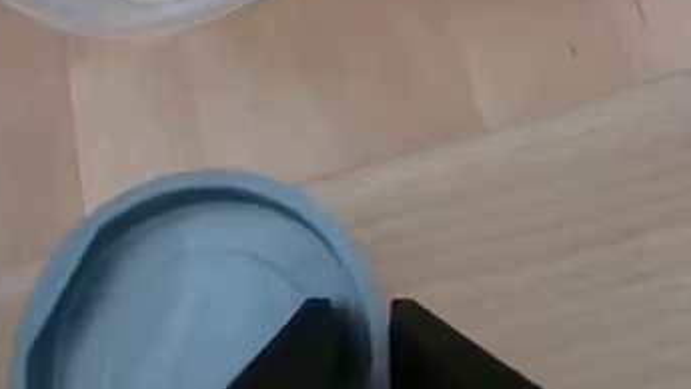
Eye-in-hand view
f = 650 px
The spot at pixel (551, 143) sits 0.165 meters from the camera.
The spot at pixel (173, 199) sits 0.108 meters from the camera.
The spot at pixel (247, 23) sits 0.236 meters from the camera.
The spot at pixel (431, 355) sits 0.083 meters from the camera.
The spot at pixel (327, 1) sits 0.234 meters from the camera.
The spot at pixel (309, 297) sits 0.105 meters from the camera.
